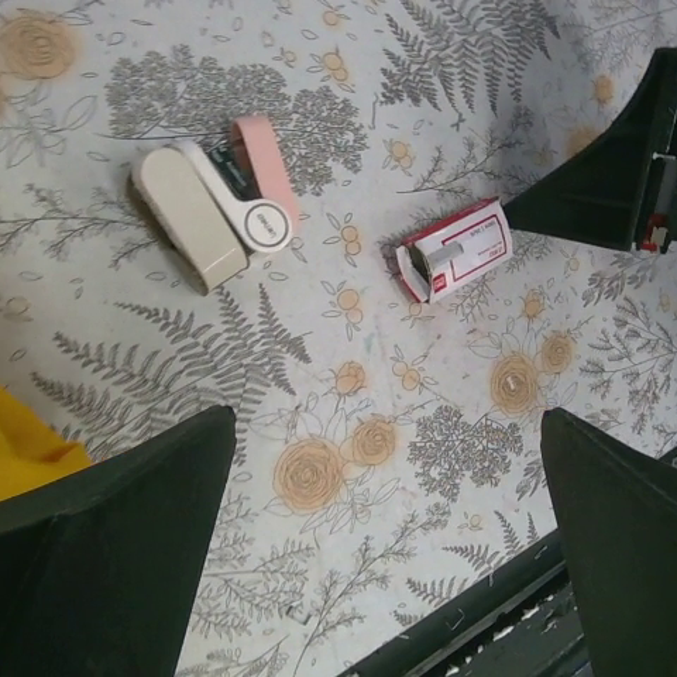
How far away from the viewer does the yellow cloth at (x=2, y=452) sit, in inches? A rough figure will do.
7 inches

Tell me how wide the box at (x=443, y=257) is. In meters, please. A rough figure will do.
0.04 meters

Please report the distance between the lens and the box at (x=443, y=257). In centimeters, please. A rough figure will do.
31 centimeters

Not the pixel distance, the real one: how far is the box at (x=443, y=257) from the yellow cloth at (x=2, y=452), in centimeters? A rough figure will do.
22 centimeters

